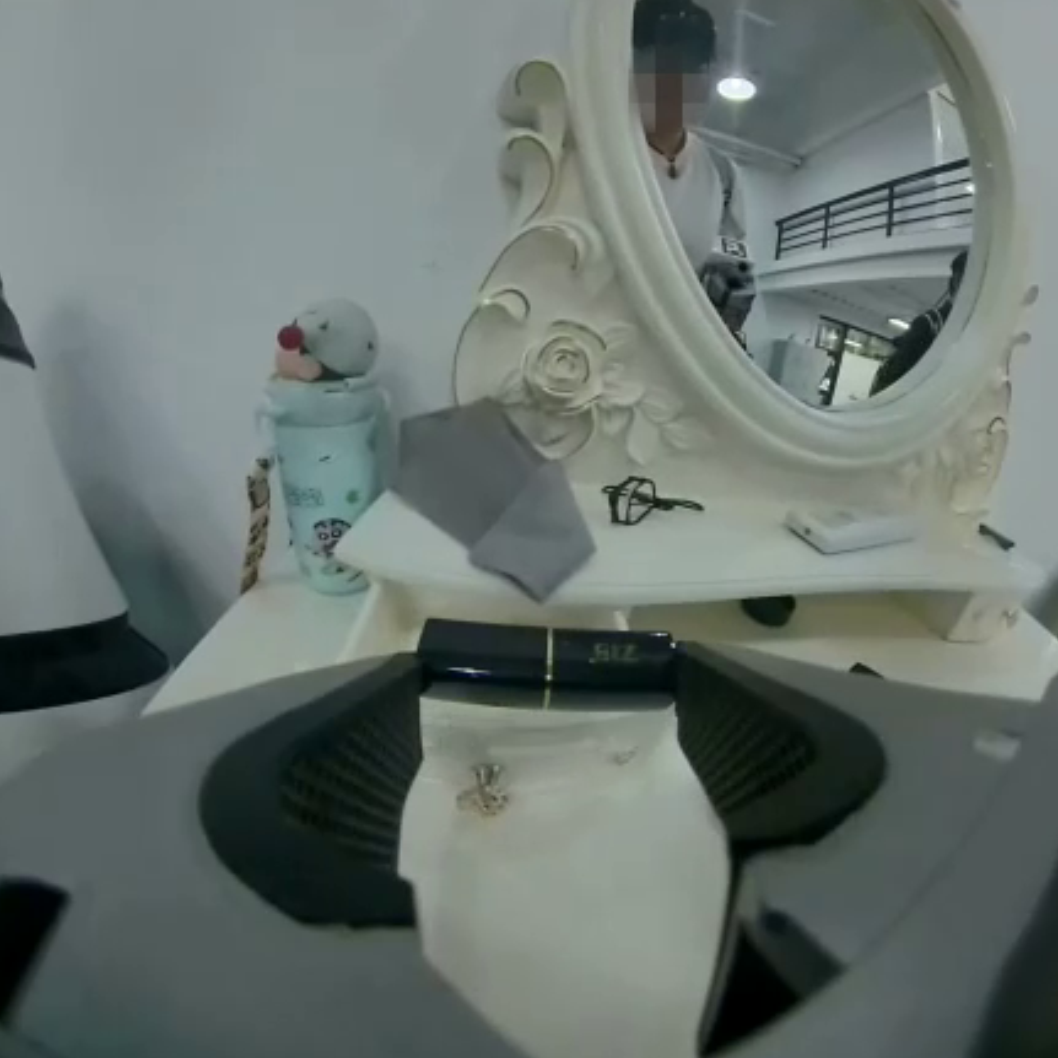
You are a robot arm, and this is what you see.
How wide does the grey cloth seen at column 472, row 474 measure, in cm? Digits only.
7.9
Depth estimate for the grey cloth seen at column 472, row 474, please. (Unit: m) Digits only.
0.240
